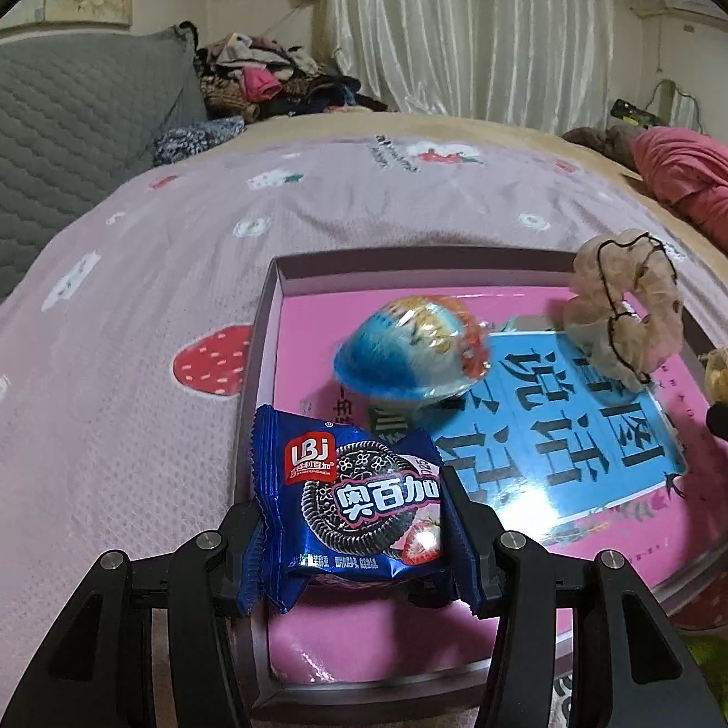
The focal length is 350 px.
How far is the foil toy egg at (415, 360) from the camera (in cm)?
14.3
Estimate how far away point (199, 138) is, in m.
0.703
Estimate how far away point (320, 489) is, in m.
0.097
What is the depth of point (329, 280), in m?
0.216
